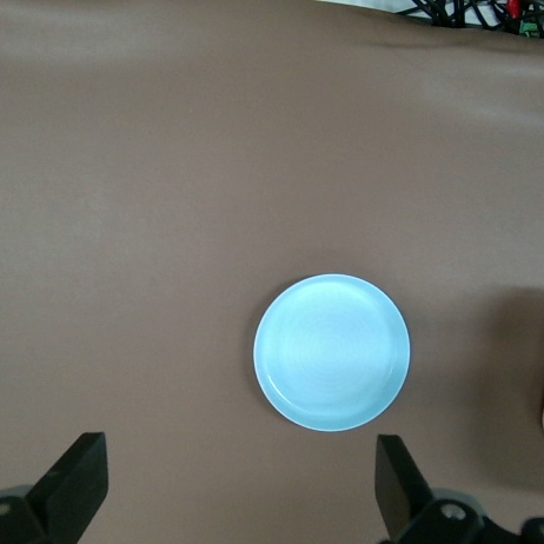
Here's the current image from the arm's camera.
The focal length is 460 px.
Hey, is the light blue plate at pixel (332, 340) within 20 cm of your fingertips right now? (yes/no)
No
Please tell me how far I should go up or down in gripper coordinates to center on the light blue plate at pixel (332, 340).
Down by 3.6 cm
